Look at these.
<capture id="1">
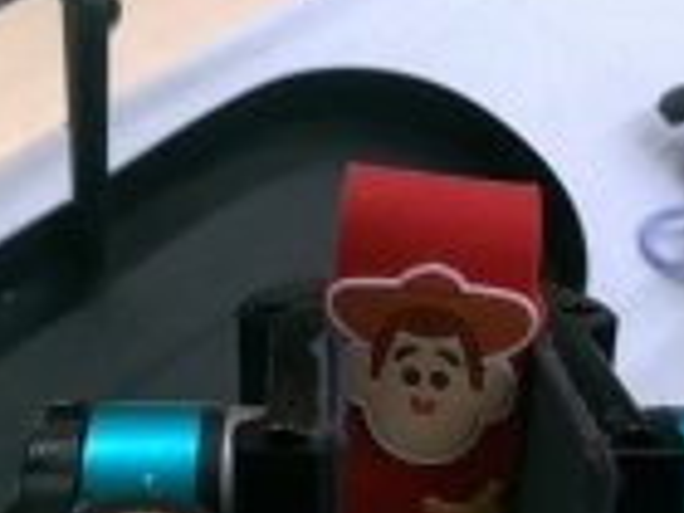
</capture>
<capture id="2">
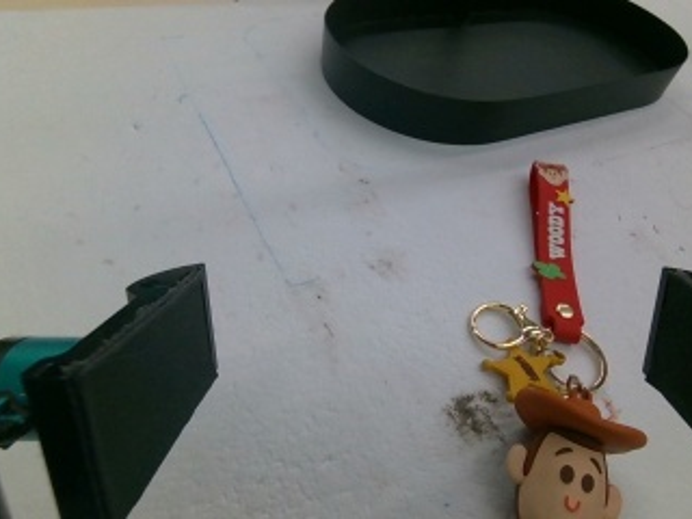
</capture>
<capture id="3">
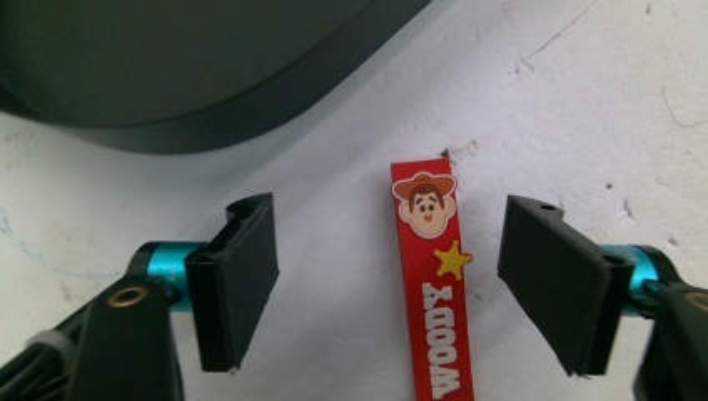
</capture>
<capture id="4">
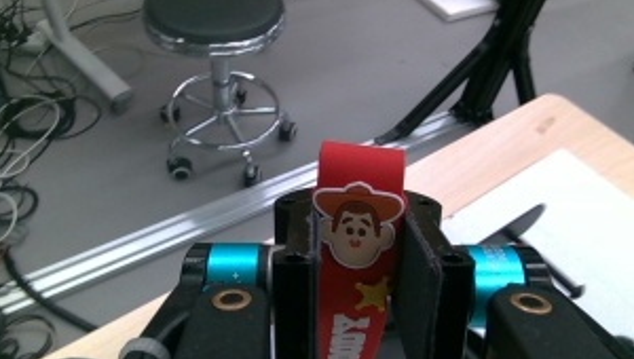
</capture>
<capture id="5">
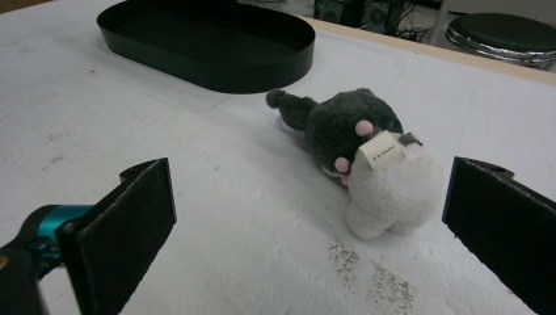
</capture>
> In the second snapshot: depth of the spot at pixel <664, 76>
Somewhere near 12.3 inches.
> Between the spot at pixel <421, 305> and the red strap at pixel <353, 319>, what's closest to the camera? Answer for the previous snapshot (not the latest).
The spot at pixel <421, 305> sits closer.
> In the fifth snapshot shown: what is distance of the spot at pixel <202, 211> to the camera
That's 7.3 inches.
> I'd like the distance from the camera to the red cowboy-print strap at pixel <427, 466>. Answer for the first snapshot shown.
I'd estimate 3.8 inches.
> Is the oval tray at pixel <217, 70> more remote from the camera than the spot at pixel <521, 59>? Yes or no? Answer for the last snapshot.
no
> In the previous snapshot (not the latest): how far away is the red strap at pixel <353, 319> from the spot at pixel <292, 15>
~77.2 inches
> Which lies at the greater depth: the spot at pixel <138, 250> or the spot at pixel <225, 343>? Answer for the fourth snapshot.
That's the spot at pixel <138, 250>.
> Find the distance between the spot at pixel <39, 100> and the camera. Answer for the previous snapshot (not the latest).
54.2 inches.
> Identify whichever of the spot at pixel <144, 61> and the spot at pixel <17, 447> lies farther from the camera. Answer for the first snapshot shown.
Looks like the spot at pixel <144, 61>.
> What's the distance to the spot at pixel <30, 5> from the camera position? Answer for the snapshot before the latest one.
66.8 inches or so.
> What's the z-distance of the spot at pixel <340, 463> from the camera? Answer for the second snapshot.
Depth: 6.1 inches.
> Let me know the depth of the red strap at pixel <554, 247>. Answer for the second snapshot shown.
The red strap at pixel <554, 247> sits about 8.6 inches away.
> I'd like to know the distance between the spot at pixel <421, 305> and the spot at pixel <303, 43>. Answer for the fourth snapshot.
Best guess: 71.6 inches.
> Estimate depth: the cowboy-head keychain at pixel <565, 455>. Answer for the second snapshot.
Roughly 5.5 inches from the viewpoint.
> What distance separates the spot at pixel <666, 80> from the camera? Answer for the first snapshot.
Its depth is about 18.8 inches.
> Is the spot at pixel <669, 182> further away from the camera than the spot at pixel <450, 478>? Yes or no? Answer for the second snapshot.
yes
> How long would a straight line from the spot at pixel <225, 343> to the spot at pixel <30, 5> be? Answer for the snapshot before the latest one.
80.7 inches
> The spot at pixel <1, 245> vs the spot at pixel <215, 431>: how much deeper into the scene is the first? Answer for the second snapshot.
My estimate is 1.5 inches.
